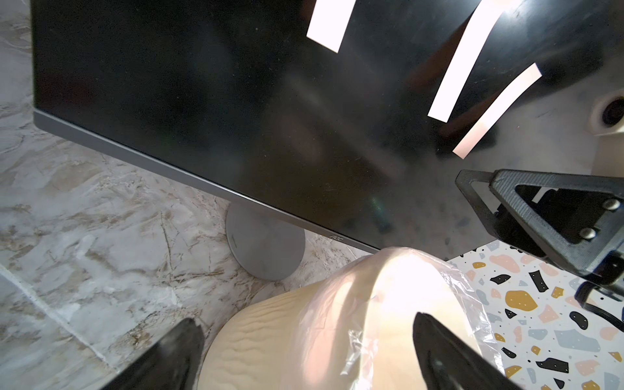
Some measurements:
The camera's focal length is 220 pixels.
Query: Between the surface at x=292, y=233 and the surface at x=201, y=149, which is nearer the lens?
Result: Going with the surface at x=201, y=149.
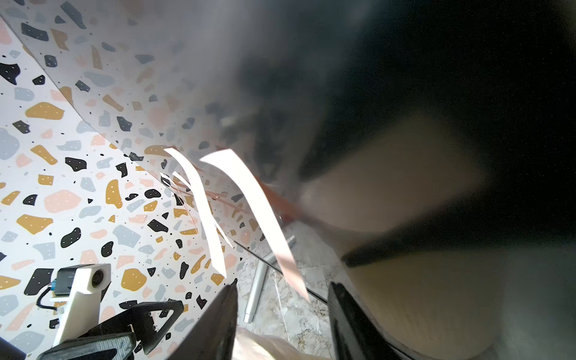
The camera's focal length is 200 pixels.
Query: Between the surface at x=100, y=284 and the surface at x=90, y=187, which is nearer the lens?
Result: Going with the surface at x=100, y=284.
